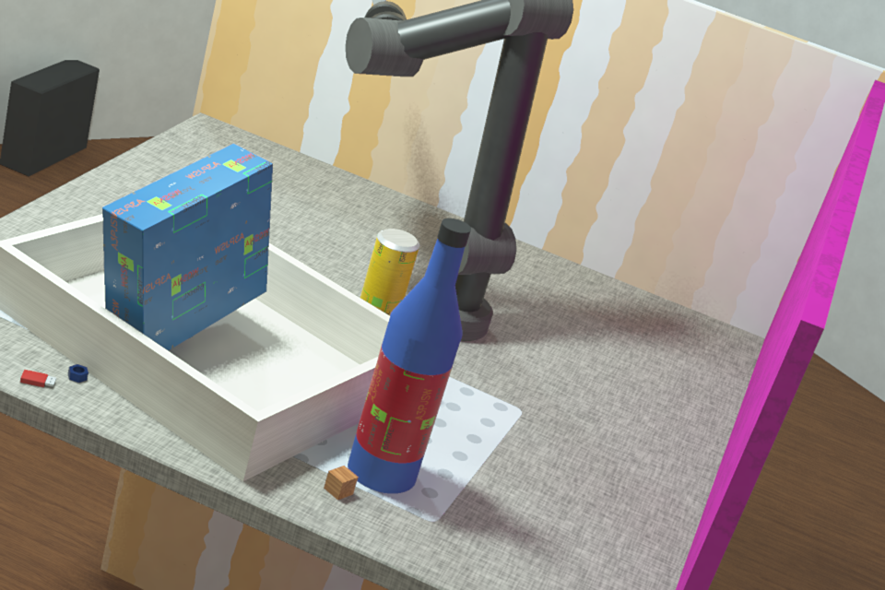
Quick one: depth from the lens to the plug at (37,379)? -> 1.55 metres
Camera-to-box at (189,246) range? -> 1.58 metres
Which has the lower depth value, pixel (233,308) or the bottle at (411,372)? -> the bottle at (411,372)
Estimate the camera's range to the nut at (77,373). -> 1.57 metres
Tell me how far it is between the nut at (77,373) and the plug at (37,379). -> 0.04 metres
